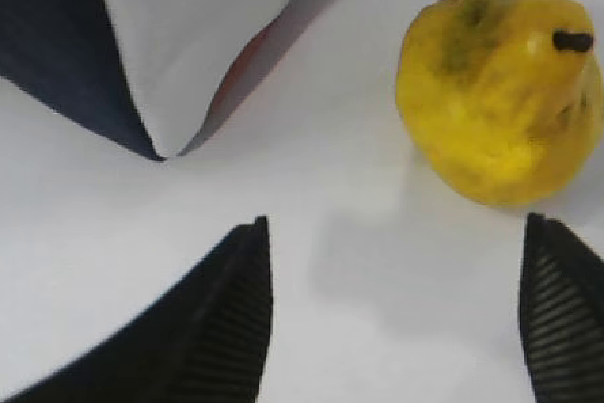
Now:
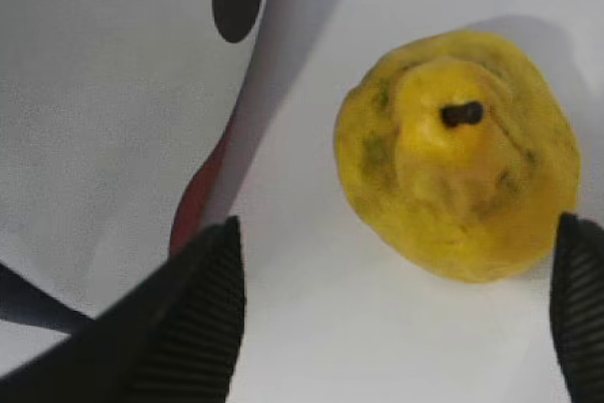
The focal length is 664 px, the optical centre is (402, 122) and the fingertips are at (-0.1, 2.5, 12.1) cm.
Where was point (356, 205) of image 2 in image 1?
[404, 105]
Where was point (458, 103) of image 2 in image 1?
[571, 32]
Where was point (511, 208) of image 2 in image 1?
[554, 141]
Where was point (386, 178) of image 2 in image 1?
[458, 83]
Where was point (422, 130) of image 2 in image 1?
[530, 45]
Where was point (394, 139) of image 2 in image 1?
[484, 49]
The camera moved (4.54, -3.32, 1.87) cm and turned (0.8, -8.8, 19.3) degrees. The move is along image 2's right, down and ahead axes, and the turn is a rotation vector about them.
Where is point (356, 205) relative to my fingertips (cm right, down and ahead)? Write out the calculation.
In image 1: (404, 105)
Lens distortion: small
Corrected for the turn = (404, 105) rotated by (-0.8, 8.8, -19.3) degrees = (501, 97)
Disparity in x = 501 - 356 = 145 px
Pixels from centre = 501 - 402 = 99 px
Depth = (focal length · move right - pixels from centre · move ahead) / disparity = (664 · 4.54 - 99 · 1.87) / 145 = (3014.56 - 185.13) / 145 = 2829.43 / 145 = 19.5 cm
Right of the camera = (x - centre x) · depth / focal length = (356 - 402) · 19.5 / 664 = -1.4 cm
Down from the camera = (y - centre y) · depth / focal length = (205 - 122) · 19.5 / 664 = 2.4 cm
Offset = (right, down, depth) - fingertips = (-1.4, 2.4, 19.5) - (-0.1, 2.5, 12.1) = (-1.3, -0.1, 7.4) cm
Is that point where the fingertips would close? no
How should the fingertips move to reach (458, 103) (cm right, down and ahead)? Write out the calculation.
In image 1: (571, 32)
Lens distortion: small
Corrected for the turn = (571, 32) rotated by (-0.8, 8.8, -19.3) degrees = (642, -34)
Disparity in x = 642 - 458 = 184 px
Pixels from centre = 642 - 402 = 240 px
Depth = (focal length · move right - pixels from centre · move ahead) / disparity = (664 · 4.54 - 240 · 1.87) / 184 = (3014.56 - 448.8) / 184 = 2565.76 / 184 = 13.9 cm
Right of the camera = (x - centre x) · depth / focal length = (458 - 402) · 13.9 / 664 = 1.2 cm
Down from the camera = (y - centre y) · depth / focal length = (103 - 122) · 13.9 / 664 = -0.4 cm
Offset = (right, down, depth) - fingertips = (1.2, -0.4, 13.9) - (-0.1, 2.5, 12.1) = (1.3, -2.9, 1.8) cm
Is that point where the fingertips would close? no
